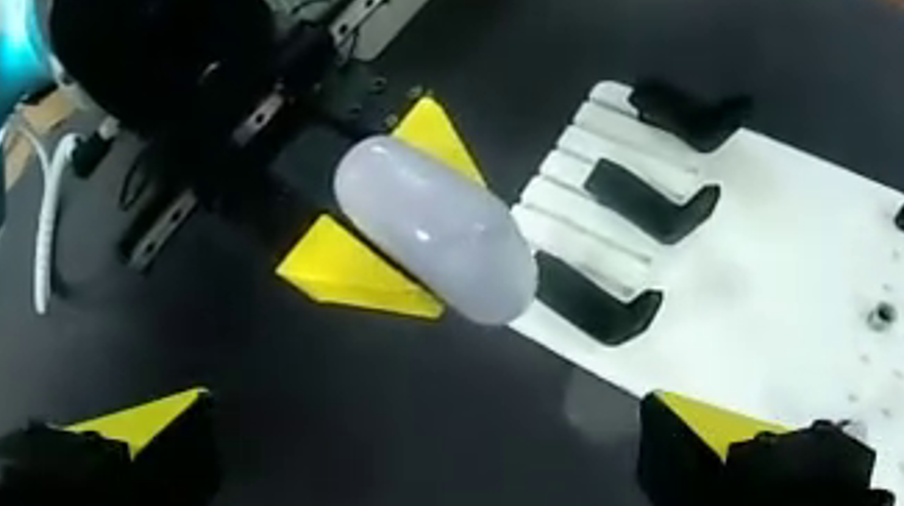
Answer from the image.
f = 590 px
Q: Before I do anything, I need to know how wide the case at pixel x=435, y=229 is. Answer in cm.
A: Maybe 2.5 centimetres.
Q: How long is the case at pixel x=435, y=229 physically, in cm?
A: About 5.5 centimetres.
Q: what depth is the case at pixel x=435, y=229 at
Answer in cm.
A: It's about 12.2 centimetres away.
